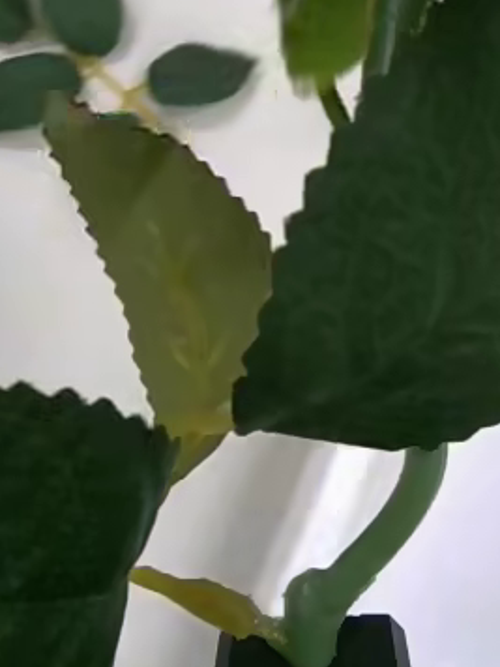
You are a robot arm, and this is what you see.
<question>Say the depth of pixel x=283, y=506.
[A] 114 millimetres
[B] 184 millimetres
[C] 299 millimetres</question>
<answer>C</answer>
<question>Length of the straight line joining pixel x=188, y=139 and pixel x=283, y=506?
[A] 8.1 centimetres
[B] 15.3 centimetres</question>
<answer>B</answer>
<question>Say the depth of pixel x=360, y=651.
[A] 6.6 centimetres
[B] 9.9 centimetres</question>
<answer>B</answer>
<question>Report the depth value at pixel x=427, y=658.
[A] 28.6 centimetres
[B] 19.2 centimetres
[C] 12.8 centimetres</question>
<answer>A</answer>
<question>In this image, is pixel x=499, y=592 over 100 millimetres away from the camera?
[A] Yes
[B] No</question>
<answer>A</answer>
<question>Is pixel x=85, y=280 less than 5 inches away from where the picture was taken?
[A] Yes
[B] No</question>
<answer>B</answer>
